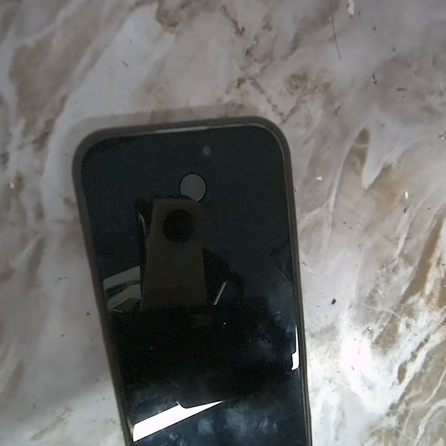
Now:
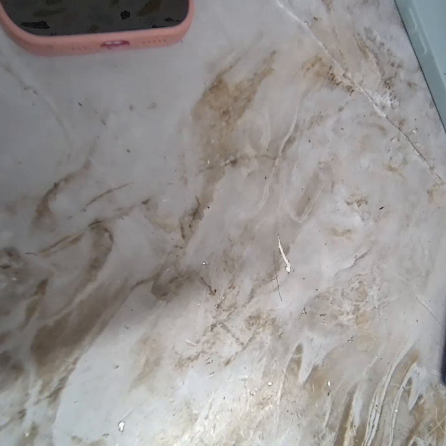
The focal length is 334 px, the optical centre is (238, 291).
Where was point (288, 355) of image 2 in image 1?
[347, 142]
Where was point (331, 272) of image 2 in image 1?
[418, 25]
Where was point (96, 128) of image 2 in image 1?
out of view
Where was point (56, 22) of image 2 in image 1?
out of view
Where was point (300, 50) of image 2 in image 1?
out of view
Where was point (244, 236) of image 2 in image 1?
out of view
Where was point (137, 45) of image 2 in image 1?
out of view
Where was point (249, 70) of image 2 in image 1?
out of view
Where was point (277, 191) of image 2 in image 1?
out of view
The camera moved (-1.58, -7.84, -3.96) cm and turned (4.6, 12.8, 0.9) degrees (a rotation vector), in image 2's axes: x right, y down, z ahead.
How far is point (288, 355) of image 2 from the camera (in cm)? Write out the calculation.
Match in image 1: (347, 142)
Lens distortion: small, but non-square pixels can throw off triangulation
Estimated depth: about 18.5 cm
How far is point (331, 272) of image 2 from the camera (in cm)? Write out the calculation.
Match in image 1: (418, 25)
Lens distortion: small, but non-square pixels can throw off triangulation
Estimated depth: about 19.2 cm
